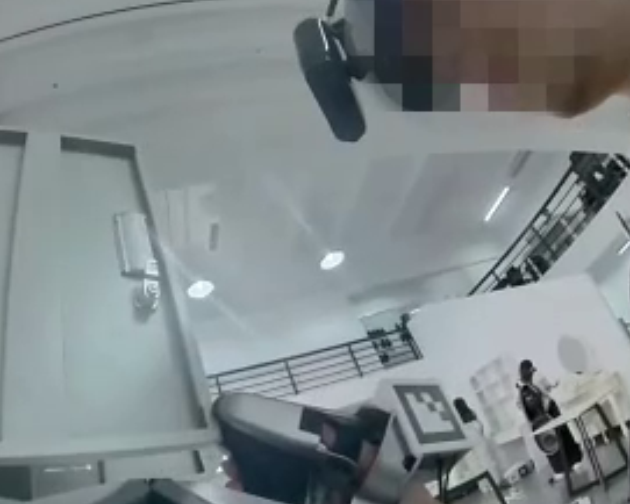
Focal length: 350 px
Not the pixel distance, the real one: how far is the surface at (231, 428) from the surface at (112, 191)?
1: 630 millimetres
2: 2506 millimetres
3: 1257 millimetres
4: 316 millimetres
4

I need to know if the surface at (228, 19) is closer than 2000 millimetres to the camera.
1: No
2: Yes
2

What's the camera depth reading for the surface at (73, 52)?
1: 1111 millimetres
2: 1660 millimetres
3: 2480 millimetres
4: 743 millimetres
1

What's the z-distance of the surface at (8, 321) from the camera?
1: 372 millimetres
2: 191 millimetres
2

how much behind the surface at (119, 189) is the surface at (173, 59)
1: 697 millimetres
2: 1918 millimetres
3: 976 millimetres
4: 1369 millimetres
3

